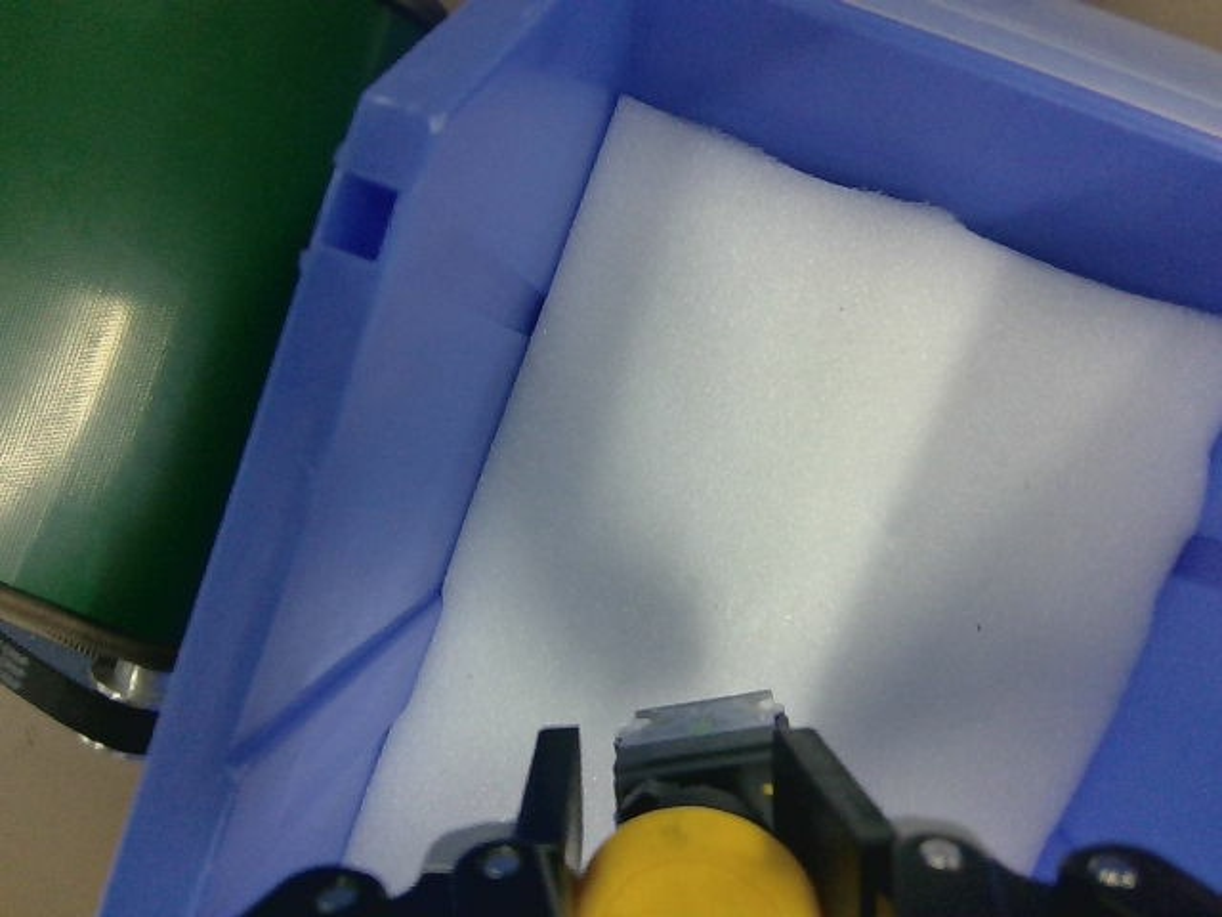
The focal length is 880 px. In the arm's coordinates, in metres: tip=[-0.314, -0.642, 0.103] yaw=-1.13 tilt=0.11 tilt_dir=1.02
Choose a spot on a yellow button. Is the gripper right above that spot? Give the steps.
Yellow button: at (690, 860)
Going straight down, the gripper lands at: (682, 784)
Offset right in the picture ≈ 0.000 m
Offset up in the picture ≈ 0.003 m
Picture right, in the arm's axes = (cos(yaw), sin(yaw)) = (cos(-1.13), sin(-1.13)) = (0.427, -0.904)
Picture up, in the arm's axes = (-sin(yaw), cos(yaw)) = (0.904, 0.427)
Move = offset right × picture right + offset up × picture up = 0.000 × (0.427, -0.904) + 0.003 × (0.904, 0.427) = (0.003, 0.001) m
Target = tip + move = (-0.314, -0.642) + (0.003, 0.001) = (-0.311, -0.641) m
Distance to move = √(0.003² + 0.001²) = 0.003 m
Lined up (within 0.02 m)? 0.003 < 0.02, so yes
